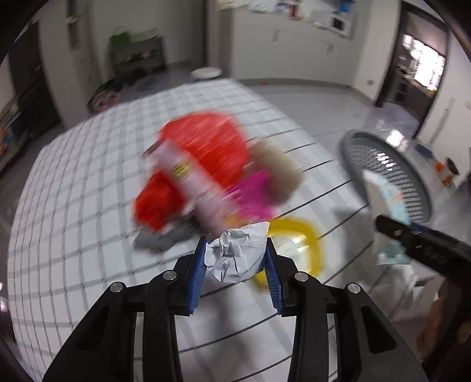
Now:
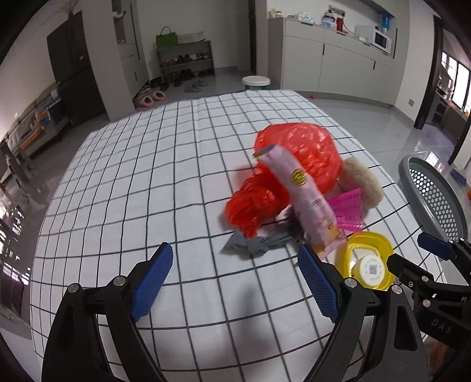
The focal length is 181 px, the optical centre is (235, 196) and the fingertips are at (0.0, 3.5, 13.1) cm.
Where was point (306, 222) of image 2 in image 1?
[199, 215]
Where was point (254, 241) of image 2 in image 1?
[156, 237]
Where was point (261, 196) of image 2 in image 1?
[159, 192]
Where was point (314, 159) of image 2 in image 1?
[209, 149]
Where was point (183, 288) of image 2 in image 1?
[105, 284]
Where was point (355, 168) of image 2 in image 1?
[263, 151]
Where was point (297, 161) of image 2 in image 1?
[187, 154]
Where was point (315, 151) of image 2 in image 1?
[210, 140]
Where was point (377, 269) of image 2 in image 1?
[301, 257]
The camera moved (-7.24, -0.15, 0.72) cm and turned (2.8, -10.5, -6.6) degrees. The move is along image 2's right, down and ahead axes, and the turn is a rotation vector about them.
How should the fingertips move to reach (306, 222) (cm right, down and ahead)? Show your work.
Match in image 1: (199, 215)
Lens distortion: small
Corrected for the turn = (199, 215) rotated by (-2.8, 10.5, 6.6) degrees = (230, 221)
Parallax in x = 230 − 306 = -76 px
Pixels from centre = 230 − 235 = -5 px
Depth = (focal length × move right − pixels from centre × move ahead) ÷ parallax = (181 × (-7.24) − (-5) × 0.72) ÷ (-76) = (-1310.44 − (-3.6)) ÷ (-76) = -1306.84 ÷ (-76) = 17.2 cm
Right of the camera ≈ 7.2 cm
Down from the camera ≈ 2.6 cm
Offset = (right, down, depth) − fingertips = (7.2, 2.6, 17.2) − (0.0, 3.5, 13.1) = (7.2, -0.9, 4.1) cm
Between the fingers? no
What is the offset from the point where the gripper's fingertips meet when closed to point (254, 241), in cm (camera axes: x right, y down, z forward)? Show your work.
Match in image 1: (156, 237)
Lens distortion: too large to triangulate
Estimated depth ≈ 17.2 cm
Right of the camera ≈ 1.9 cm
Down from the camera ≈ 4.4 cm
Offset = (right, down, depth) − fingertips = (1.9, 4.4, 17.2) − (0.0, 3.5, 13.1) = (1.9, 0.9, 4.1) cm
Between the fingers? no
